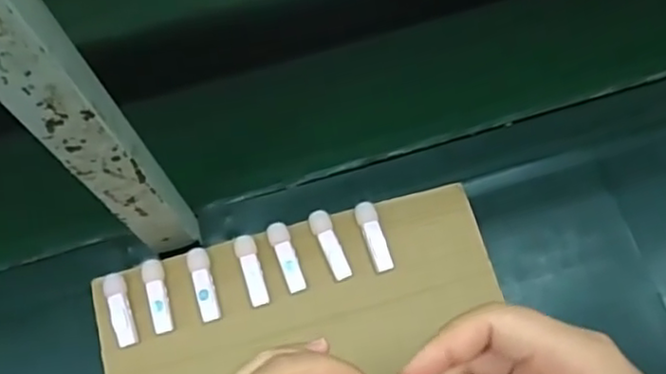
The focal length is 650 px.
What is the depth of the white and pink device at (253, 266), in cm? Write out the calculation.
Opposite edges: (241, 235), (261, 305)
Physical span ≈ 6.4 cm
Apparent span = sqrt((261 - 241)^2 + (305 - 235)^2) = 73 px
Distance = focal length * physical span / apparent span = 650 * 6.4 / 73 = 57.0 cm
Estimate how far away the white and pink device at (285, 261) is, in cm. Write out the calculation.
Opposite edges: (274, 222), (298, 291)
Physical span ≈ 6.5 cm
Apparent span = sqrt((298 - 274)^2 + (291 - 222)^2) = 73 px
Distance = focal length * physical span / apparent span = 650 * 6.5 / 73 = 57.9 cm
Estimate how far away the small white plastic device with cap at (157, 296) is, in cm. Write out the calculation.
Opposite edges: (150, 259), (165, 333)
Physical span ≈ 6.5 cm
Apparent span = sqrt((165 - 150)^2 + (333 - 259)^2) = 76 px
Distance = focal length * physical span / apparent span = 650 * 6.5 / 76 = 55.6 cm
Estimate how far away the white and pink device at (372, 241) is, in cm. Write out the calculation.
Opposite edges: (361, 202), (384, 271)
Physical span ≈ 6.6 cm
Apparent span = sqrt((384 - 361)^2 + (271 - 202)^2) = 73 px
Distance = focal length * physical span / apparent span = 650 * 6.6 / 73 = 58.8 cm
